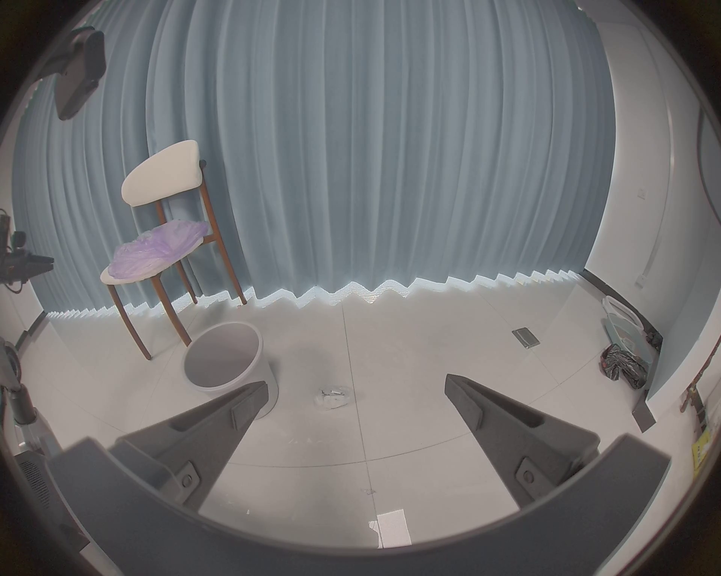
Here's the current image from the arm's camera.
| viewer distance to the point at (295, 403) | 0.54 m |
| the point at (371, 254) vs the point at (413, 389) farther | the point at (371, 254) |
| distant one of the point at (426, 408), the point at (297, 235) | the point at (297, 235) |
| line length the point at (426, 408) to the point at (371, 254) | 0.65 m |
| camera range to the point at (504, 170) | 0.69 m |
| measured depth of the point at (266, 338) | 0.75 m |
